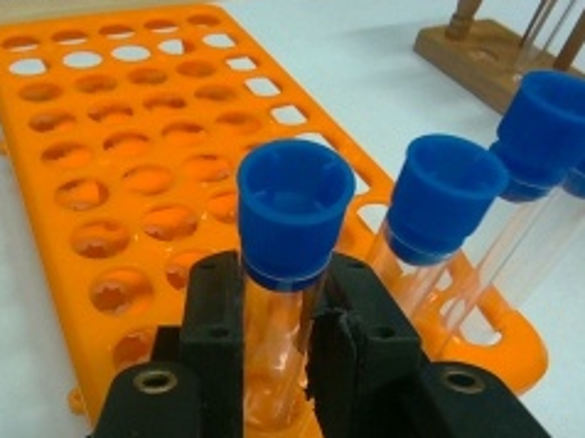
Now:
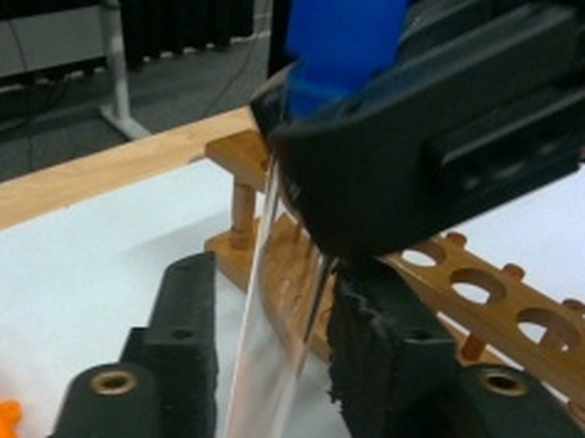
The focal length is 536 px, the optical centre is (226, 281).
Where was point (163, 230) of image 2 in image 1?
[370, 24]
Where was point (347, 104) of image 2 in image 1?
moved
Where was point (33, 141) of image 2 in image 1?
hidden
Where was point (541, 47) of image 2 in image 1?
moved
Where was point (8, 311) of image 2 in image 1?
hidden
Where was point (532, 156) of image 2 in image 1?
moved
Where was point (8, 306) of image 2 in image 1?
hidden
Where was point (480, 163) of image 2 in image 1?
moved
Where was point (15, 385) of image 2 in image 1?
hidden
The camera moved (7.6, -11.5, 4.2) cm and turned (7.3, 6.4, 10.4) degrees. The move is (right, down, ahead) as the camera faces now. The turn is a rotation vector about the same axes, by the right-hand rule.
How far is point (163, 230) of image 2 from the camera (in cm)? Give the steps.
Match in image 1: (370, 24)
Lens distortion: small
Corrected for the turn = (370, 24) rotated by (-7.3, -6.4, -10.4) degrees = (263, 92)
Disparity in y = 92 - 230 = -138 px
Pixels from centre = 92 - 281 = -189 px
Depth = (focal length * move down - pixels from centre * move ahead) / disparity = (536 * (-11.5) - (-189) * 4.2) / (-138) = (-6164 - (-793.8)) / (-138) = -5370.2 / (-138) = 38.9 cm
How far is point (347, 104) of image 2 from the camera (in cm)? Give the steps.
Match in image 1: it moved, so can't triangulate
Depth by eye ~ 7.3 cm
